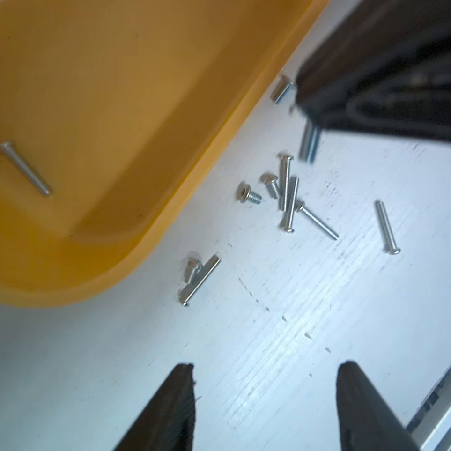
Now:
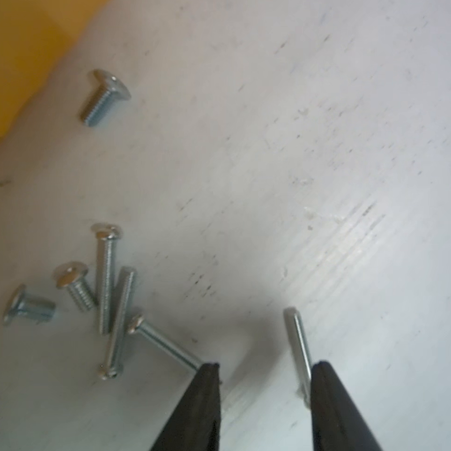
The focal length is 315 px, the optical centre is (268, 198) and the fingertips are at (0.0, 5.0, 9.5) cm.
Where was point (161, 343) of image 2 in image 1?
[311, 219]
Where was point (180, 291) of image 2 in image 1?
[319, 191]
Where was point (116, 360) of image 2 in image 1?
[291, 224]
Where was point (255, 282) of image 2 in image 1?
[358, 187]
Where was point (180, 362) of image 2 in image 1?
[321, 229]
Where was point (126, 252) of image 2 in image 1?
[294, 169]
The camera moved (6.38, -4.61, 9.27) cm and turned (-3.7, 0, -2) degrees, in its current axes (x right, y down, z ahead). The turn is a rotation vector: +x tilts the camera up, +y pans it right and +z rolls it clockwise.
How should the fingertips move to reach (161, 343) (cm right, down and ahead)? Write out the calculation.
In image 1: (311, 219)
Lens distortion: small
With the camera's turn undone = (311, 219) rotated by (3.7, 0, 2) degrees = (310, 200)
Shift in x = 310 - 161 = 149 px
Pixels from centre = 310 - 268 = 42 px
Depth = (focal length * move right - pixels from centre * move ahead) / shift = (315 * 6.38 - 42 * 9.27) / 149 = (2009.7 - 389.34) / 149 = 1620.36 / 149 = 10.9 cm
Right of the camera ≈ -3.7 cm
Down from the camera ≈ 4.7 cm
From the fingertips = (right, down, depth) - fingertips = (-3.7, 4.7, 10.9) - (0.0, 5.0, 9.5) = (-3.7, -0.3, 1.4) cm
Between the fingers? maybe
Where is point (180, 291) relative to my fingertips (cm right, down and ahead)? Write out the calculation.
In image 1: (319, 191)
Lens distortion: small
With the camera's turn undone = (319, 191) rotated by (3.7, 0, 2) degrees = (320, 172)
Shift in x = 320 - 180 = 140 px
Pixels from centre = 320 - 268 = 52 px
Depth = (focal length * move right - pixels from centre * move ahead) / shift = (315 * 6.38 - 52 * 9.27) / 140 = (2009.7 - 482.04) / 140 = 1527.66 / 140 = 10.9 cm
Right of the camera ≈ -3.1 cm
Down from the camera ≈ 3.0 cm
From the fingertips = (right, down, depth) - fingertips = (-3.1, 3.0, 10.9) - (0.0, 5.0, 9.5) = (-3.1, -2.0, 1.4) cm
Between the fingers? no
